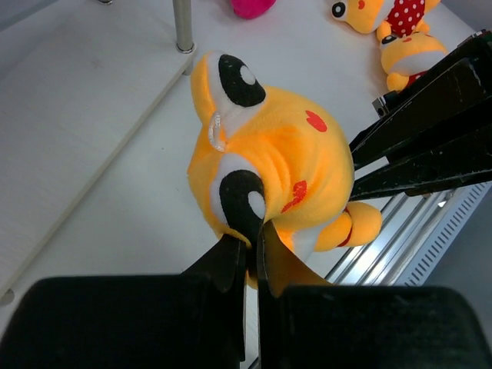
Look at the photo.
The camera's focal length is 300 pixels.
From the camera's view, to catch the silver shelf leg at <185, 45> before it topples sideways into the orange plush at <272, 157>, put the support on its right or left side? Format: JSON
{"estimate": "right"}

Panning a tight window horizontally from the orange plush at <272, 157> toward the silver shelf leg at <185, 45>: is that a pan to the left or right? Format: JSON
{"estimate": "left"}

